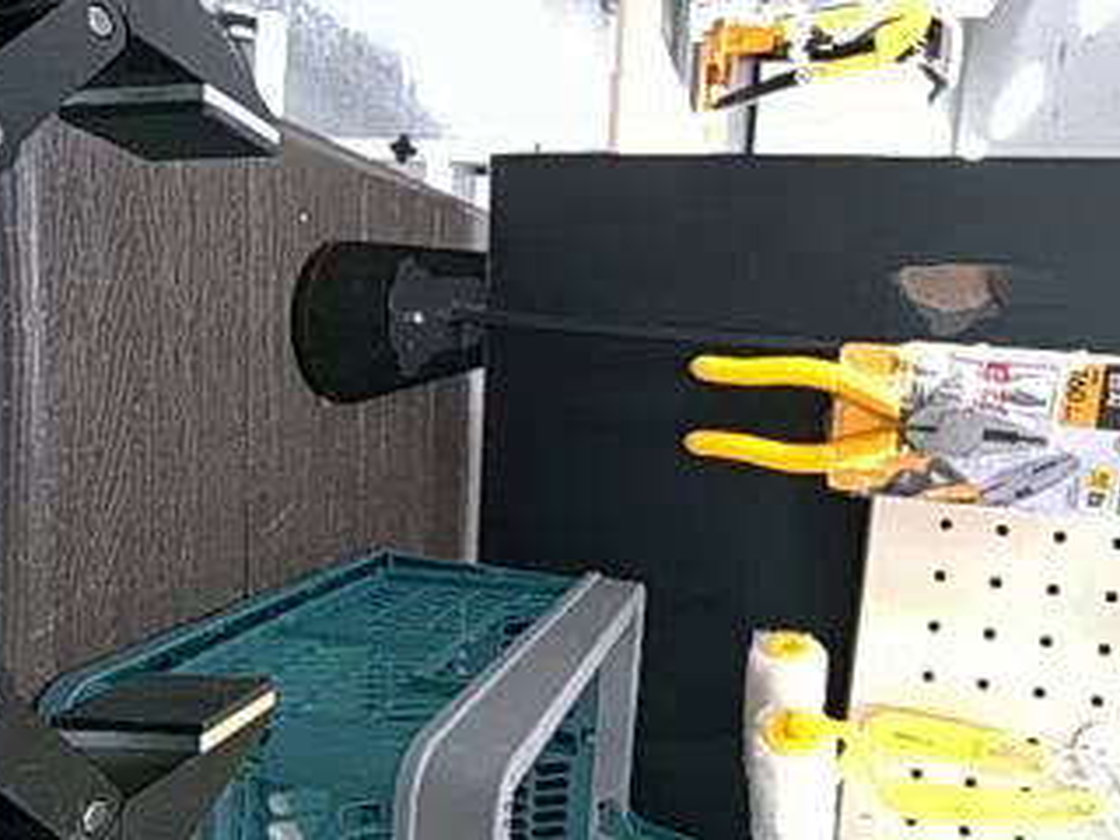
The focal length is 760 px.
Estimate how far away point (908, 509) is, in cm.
42.0
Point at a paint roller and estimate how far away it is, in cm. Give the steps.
Pixel: (792, 771)
Edges: (743, 735), (838, 735)
Span in pixels = 838 - 743 = 95 px
Physical span ≈ 4.5 cm
Distance from the camera = focal length · physical span / span in pixels = 760 · 4.5 / 95 = 36.0 cm
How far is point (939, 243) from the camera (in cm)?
46.2
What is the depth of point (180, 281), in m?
0.277
